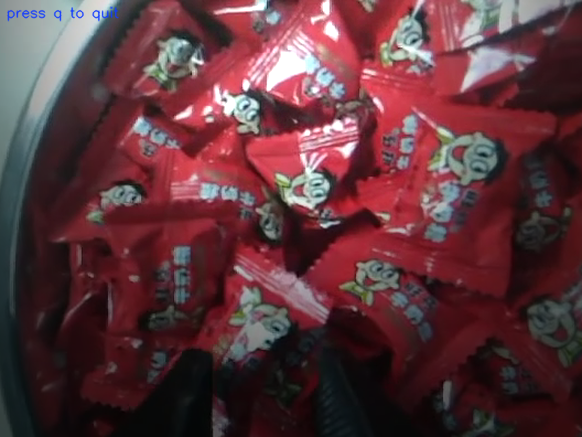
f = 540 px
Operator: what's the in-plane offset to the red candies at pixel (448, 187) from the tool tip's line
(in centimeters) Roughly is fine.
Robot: right: 4 cm, then up: 4 cm
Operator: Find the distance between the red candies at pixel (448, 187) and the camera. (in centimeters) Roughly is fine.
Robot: approx. 12 cm
